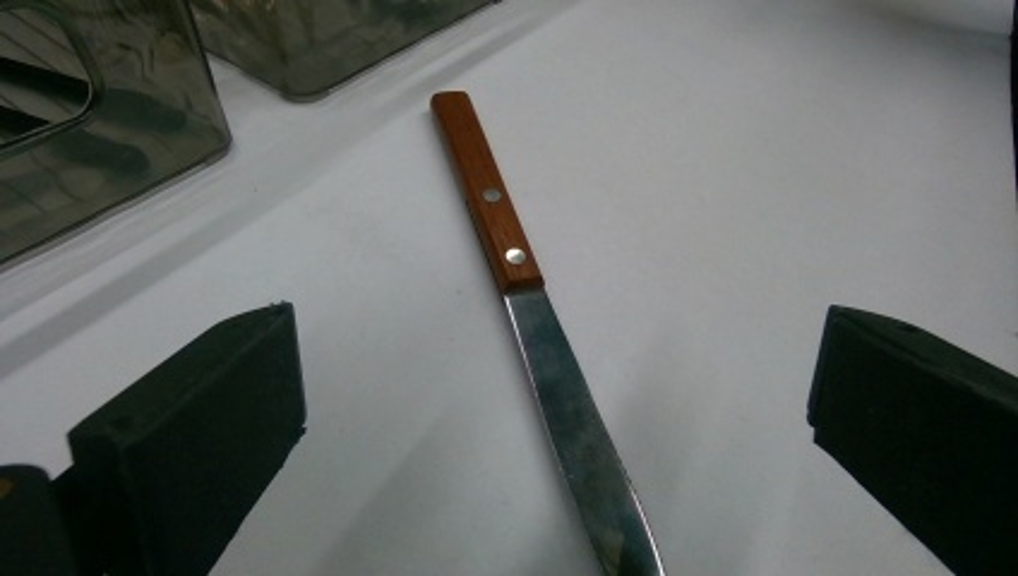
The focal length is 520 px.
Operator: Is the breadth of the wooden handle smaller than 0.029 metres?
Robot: yes
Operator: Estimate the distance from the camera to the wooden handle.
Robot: 0.167 metres
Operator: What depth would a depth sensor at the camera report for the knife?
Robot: 0.123 metres
